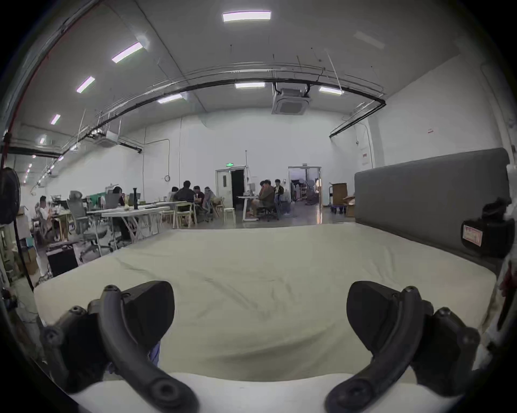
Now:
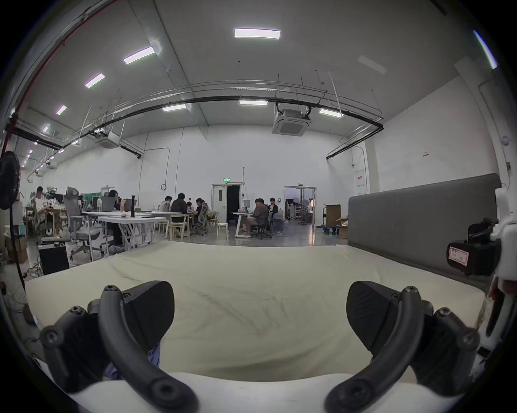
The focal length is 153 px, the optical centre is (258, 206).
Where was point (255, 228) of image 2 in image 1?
[262, 210]
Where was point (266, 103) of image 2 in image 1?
[263, 84]
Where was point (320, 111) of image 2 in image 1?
[319, 89]
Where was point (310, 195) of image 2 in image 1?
[315, 175]
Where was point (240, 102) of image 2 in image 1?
[236, 86]
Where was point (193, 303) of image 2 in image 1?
[197, 289]
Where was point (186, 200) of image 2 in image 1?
[191, 188]
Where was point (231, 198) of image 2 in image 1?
[236, 182]
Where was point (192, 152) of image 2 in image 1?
[192, 140]
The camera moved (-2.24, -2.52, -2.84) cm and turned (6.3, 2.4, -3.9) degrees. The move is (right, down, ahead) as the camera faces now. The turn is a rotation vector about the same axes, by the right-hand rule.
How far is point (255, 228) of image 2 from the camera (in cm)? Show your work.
In image 1: (262, 210)
Lens distortion: small
Corrected for the turn = (262, 210) rotated by (-6.3, -2.4, 3.9) degrees = (255, 227)
Shift in y = 227 − 228 = -1 px, too small to triangulate
Depth ≈ 483.9 cm
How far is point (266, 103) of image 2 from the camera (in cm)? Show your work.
In image 1: (263, 84)
Lens distortion: too large to triangulate
Depth ≈ 542.0 cm
